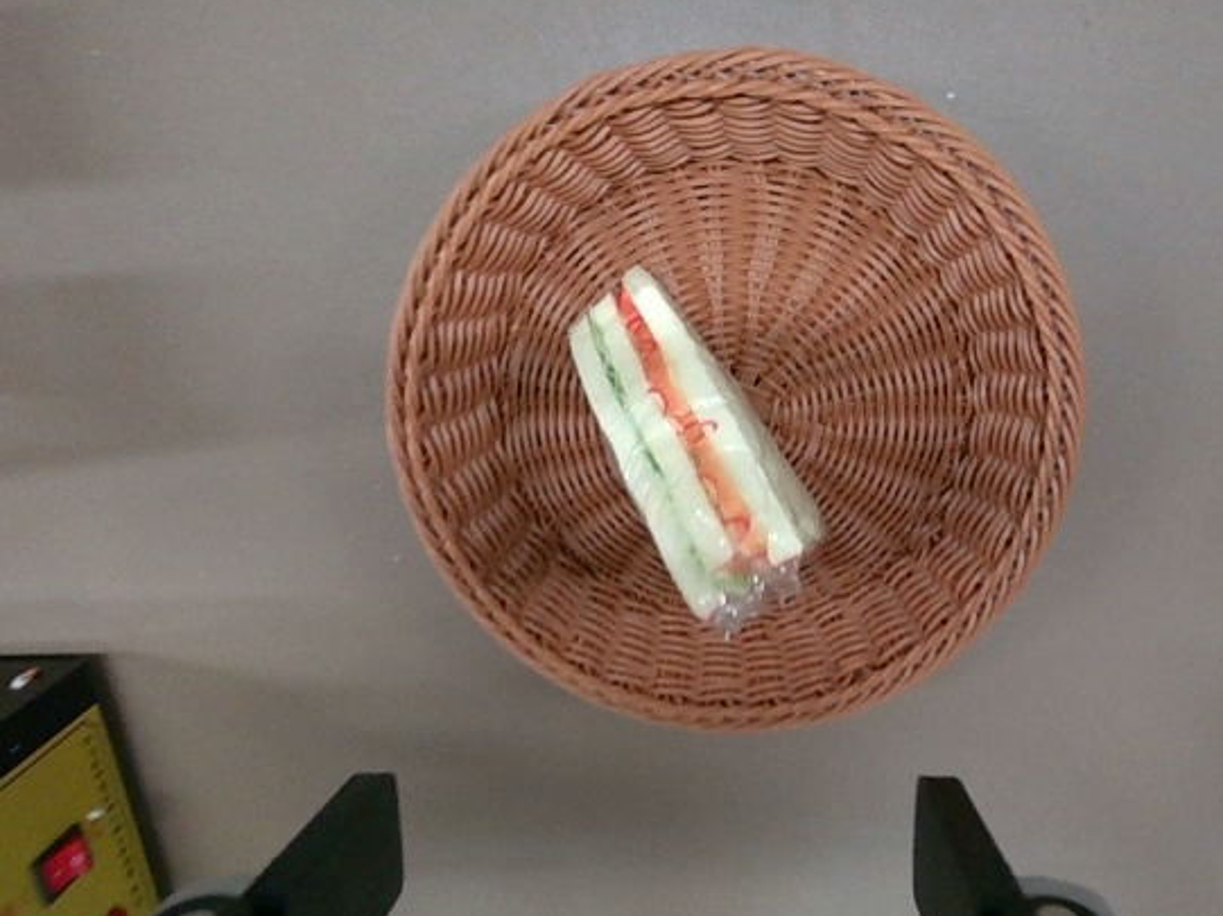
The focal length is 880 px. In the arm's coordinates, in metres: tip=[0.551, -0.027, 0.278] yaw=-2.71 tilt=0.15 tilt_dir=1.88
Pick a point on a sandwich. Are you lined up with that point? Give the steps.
Sandwich: pixel (690, 464)
Going straight down, the gripper lands at: (700, 516)
Gap right in the image ≈ -0.004 m
Gap up in the image ≈ 0.014 m
Image right, in the arm's axes = (cos(yaw), sin(yaw)) = (cos(-2.71), sin(-2.71)) = (-0.908, -0.418)
Image up, in the arm's axes = (-sin(yaw), cos(yaw)) = (0.418, -0.908)
Move = gap right × image right + gap up × image up = -0.004 × (-0.908, -0.418) + 0.014 × (0.418, -0.908) = (0.009, -0.011) m
Target = tip + move = (0.551, -0.027) + (0.009, -0.011) = (0.560, -0.038) m
Distance to move = √(0.009² + (-0.011)²) = 0.014 m
Lined up (within 0.02 m)? 0.014 < 0.02, so yes
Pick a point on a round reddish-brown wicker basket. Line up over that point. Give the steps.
Round reddish-brown wicker basket: pixel (950, 295)
Going straight down, the gripper lands at: (700, 516)
Gap right in the image ≈ 0.107 m
Gap up in the image ≈ 0.070 m
Image right, in the arm's axes = (cos(yaw), sin(yaw)) = (cos(-2.71), sin(-2.71)) = (-0.908, -0.418)
Image up, in the arm's axes = (-sin(yaw), cos(yaw)) = (0.418, -0.908)
Move = gap right × image right + gap up × image up = 0.107 × (-0.908, -0.418) + 0.070 × (0.418, -0.908) = (-0.068, -0.108) m
Target = tip + move = (0.551, -0.027) + (-0.068, -0.108) = (0.483, -0.135) m
Distance to move = √((-0.068)² + (-0.108)²) = 0.128 m
Already lined up (within 0.02 m)? 0.128 ≥ 0.02, so no
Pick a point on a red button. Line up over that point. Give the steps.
Red button: pixel (71, 847)
Going straight down, the gripper lands at: (700, 516)
Gap right in the image ≈ -0.324 m
Gap up in the image ≈ -0.197 m
Image right, in the arm's axes = (cos(yaw), sin(yaw)) = (cos(-2.71), sin(-2.71)) = (-0.908, -0.418)
Image up, in the arm's axes = (-sin(yaw), cos(yaw)) = (0.418, -0.908)
Move = gap right × image right + gap up × image up = -0.324 × (-0.908, -0.418) + (-0.197) × (0.418, -0.908) = (0.212, 0.314) m
Target = tip + move = (0.551, -0.027) + (0.212, 0.314) = (0.763, 0.287) m
Distance to move = √(0.212² + 0.314²) = 0.379 m
Already lined up (within 0.02 m)? 0.379 ≥ 0.02, so no
